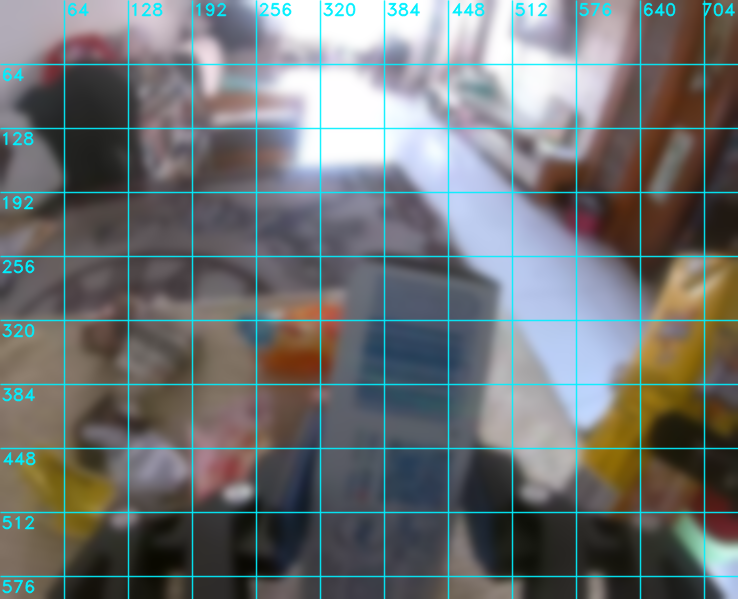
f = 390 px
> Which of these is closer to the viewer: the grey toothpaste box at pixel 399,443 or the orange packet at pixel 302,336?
the grey toothpaste box
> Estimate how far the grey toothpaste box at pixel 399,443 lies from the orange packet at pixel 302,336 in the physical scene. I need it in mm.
234 mm
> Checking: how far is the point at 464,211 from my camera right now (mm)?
2184 mm
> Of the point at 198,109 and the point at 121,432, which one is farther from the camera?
the point at 198,109
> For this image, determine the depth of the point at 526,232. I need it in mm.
2111 mm
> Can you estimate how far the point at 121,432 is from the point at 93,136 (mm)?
733 mm
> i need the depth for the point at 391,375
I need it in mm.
87 mm
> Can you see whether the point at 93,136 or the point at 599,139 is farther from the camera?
the point at 599,139
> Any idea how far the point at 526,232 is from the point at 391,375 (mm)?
2256 mm
